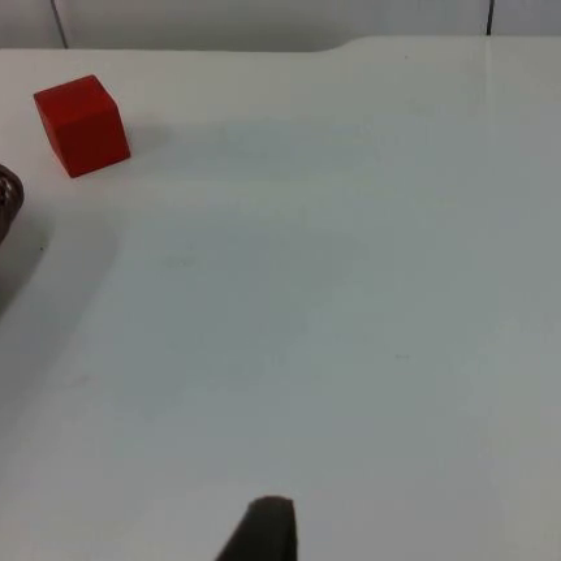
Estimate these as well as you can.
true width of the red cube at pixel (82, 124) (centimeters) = 5.3
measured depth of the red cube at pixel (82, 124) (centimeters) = 58.2
